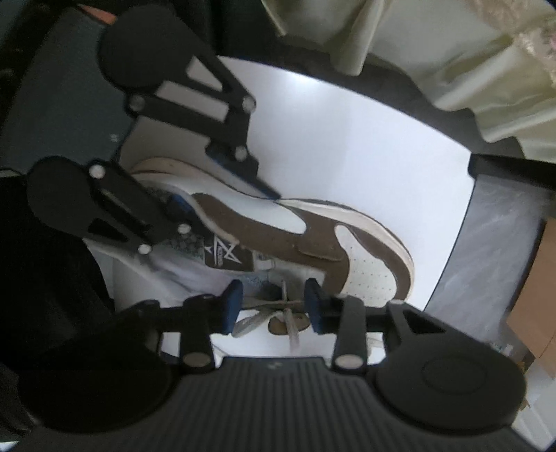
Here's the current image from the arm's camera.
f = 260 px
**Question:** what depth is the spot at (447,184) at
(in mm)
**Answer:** Depth: 216 millimeters.

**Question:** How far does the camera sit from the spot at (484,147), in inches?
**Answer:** The camera is 19.9 inches from the spot at (484,147).

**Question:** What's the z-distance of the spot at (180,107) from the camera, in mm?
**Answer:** 113 millimeters, roughly.

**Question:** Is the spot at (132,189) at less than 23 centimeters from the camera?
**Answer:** yep

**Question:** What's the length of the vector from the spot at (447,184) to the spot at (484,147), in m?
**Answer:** Roughly 0.521 meters.

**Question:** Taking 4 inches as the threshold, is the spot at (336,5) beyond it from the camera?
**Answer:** yep

